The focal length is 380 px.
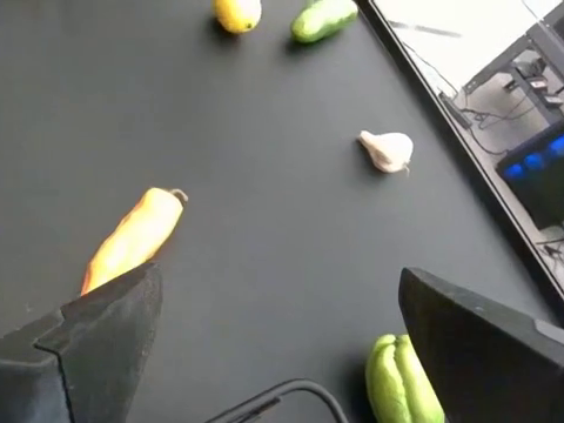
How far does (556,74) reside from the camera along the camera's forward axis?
99.69 inches

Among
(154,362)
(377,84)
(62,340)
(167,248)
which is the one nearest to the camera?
(62,340)

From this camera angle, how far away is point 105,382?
7.1cm

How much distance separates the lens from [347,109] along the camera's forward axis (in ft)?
1.68

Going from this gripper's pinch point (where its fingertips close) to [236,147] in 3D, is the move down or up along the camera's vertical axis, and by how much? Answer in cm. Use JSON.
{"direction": "up", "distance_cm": 8.6}

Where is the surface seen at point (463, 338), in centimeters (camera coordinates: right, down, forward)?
(3.8, 2.7, 8.3)

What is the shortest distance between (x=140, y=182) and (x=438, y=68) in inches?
116.07

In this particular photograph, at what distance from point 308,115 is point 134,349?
0.42m

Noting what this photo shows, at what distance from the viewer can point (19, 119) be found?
296 mm

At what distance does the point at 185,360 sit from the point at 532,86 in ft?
10.26

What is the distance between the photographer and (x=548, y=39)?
98.79 inches

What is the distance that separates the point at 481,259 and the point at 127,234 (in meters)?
0.43

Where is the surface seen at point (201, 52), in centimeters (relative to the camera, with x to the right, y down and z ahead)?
(-9.4, -18.4, 43.5)

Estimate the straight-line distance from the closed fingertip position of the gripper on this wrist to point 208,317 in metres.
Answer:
0.20

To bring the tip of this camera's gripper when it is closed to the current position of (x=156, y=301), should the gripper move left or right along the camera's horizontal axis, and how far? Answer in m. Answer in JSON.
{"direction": "left", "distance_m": 0.036}

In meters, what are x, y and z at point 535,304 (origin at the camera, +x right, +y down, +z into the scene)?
(0.316, 0.117, 0.501)

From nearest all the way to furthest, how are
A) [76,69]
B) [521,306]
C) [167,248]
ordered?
[167,248] < [76,69] < [521,306]

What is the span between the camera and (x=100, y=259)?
250mm

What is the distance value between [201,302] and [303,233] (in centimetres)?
12.9

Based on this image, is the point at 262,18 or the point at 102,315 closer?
the point at 102,315

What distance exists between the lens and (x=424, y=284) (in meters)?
0.10

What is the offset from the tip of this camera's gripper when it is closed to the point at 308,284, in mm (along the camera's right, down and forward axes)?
(22, 48, 244)

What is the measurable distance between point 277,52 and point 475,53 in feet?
10.91

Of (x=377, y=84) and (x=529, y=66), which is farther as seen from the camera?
(x=529, y=66)

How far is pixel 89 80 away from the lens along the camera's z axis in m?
0.35

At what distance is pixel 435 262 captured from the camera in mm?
452

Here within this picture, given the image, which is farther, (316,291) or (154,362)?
(316,291)
